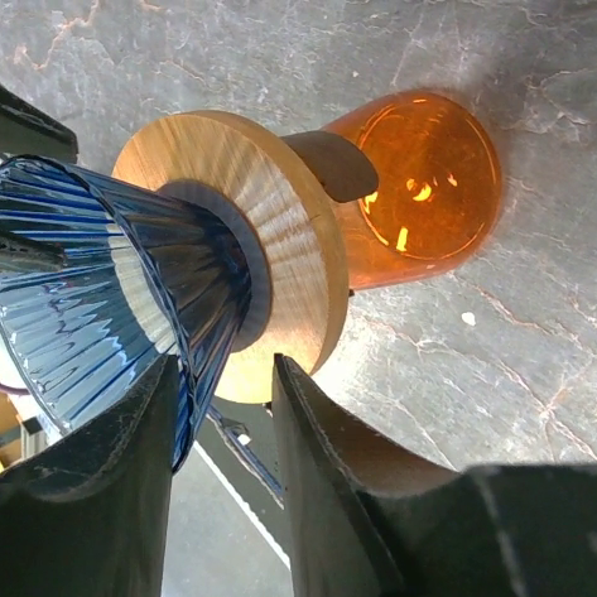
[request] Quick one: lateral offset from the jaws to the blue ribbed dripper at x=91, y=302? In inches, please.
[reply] Left: 2 in.
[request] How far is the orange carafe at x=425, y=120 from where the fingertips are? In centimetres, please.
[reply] 17 cm.
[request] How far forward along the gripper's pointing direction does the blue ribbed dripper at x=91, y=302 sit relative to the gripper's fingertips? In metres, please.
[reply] 0.04 m.
